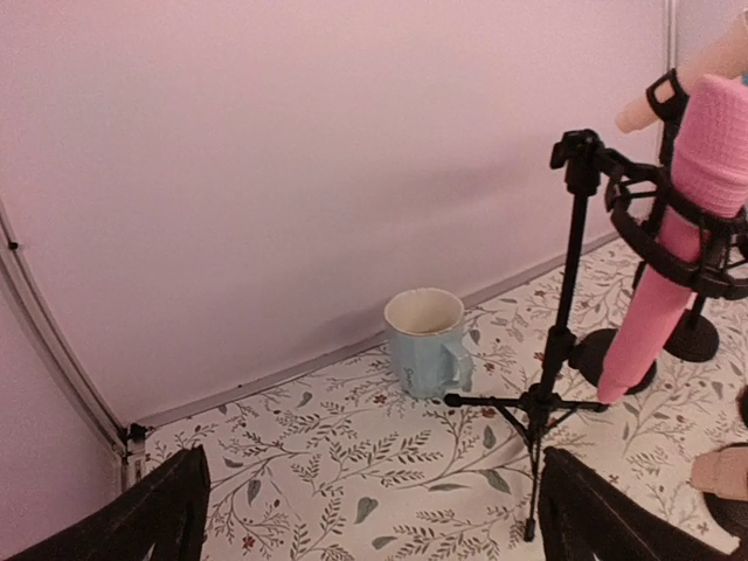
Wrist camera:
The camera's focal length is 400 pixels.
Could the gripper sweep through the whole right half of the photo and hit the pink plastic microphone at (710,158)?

Yes.

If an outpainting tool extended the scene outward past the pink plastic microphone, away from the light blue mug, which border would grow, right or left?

Right.

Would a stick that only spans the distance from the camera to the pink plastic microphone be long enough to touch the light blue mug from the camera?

No.

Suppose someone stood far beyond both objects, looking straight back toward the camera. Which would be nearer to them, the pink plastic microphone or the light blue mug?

The light blue mug.

